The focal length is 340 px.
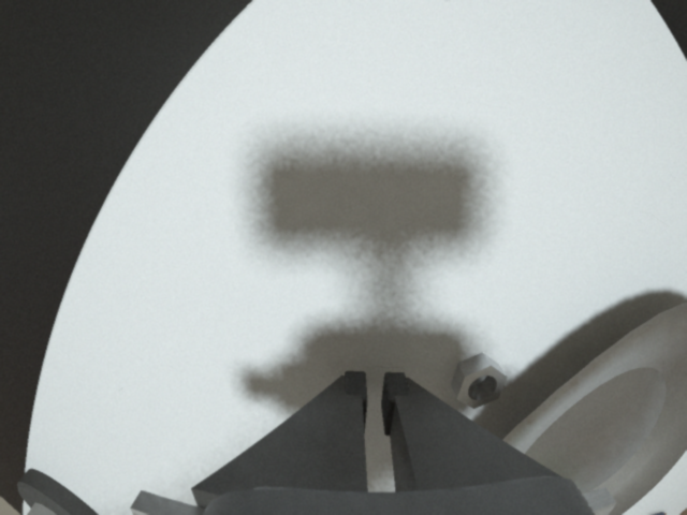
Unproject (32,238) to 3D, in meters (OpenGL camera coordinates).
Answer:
(-1.001, 0.061, -0.759)

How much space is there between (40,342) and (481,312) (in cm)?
143.8

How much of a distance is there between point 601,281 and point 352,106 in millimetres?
105

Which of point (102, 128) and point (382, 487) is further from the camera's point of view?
point (102, 128)

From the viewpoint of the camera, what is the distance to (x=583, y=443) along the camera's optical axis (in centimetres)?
11.7

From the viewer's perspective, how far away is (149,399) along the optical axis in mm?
112

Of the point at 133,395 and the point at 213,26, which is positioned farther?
the point at 213,26

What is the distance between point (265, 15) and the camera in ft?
0.248

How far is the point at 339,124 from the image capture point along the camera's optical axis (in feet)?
0.279

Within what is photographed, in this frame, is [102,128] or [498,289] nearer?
[498,289]

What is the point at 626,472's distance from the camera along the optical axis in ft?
0.416

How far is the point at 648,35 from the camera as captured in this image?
70 mm

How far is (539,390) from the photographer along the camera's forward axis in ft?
0.361

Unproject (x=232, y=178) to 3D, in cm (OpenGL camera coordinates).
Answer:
(-3.1, 2.2, -8.9)

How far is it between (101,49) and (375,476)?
1.046 m

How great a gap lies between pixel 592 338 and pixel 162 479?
0.681ft

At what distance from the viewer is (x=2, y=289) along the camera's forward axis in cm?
81.3
